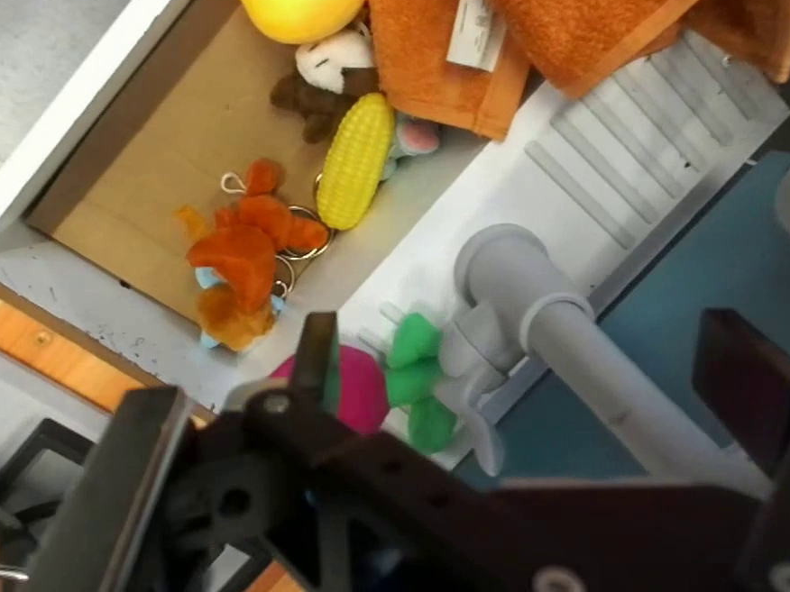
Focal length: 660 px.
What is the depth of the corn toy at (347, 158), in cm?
37.4
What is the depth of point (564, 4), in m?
0.266
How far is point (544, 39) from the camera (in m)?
0.274
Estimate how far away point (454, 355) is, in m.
0.300
